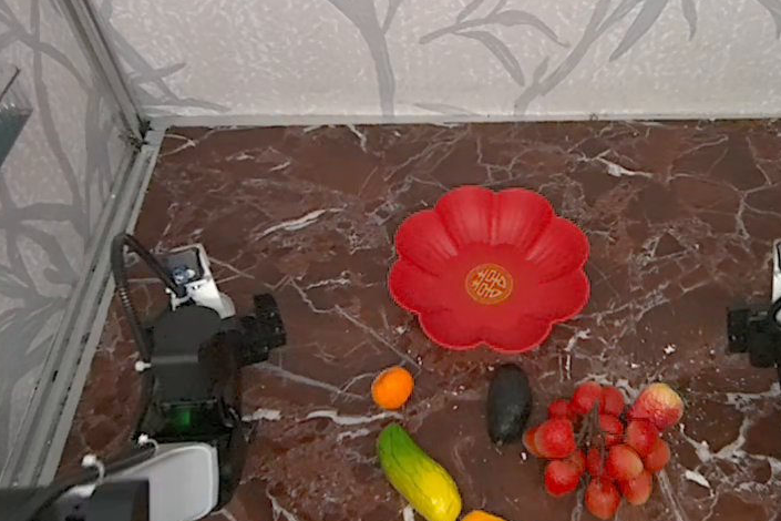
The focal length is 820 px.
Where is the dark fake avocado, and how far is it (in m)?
(510, 389), 0.926 m
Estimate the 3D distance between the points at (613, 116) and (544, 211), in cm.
27.0
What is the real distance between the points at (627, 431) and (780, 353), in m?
0.178
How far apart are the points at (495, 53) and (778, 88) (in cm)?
44.0
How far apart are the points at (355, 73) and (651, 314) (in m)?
0.555
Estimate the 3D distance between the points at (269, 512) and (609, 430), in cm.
37.4
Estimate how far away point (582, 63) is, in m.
1.208
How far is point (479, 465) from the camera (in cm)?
90.6
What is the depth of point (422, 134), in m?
1.232
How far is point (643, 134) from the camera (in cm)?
123.0
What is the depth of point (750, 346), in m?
0.876
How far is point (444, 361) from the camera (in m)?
0.989
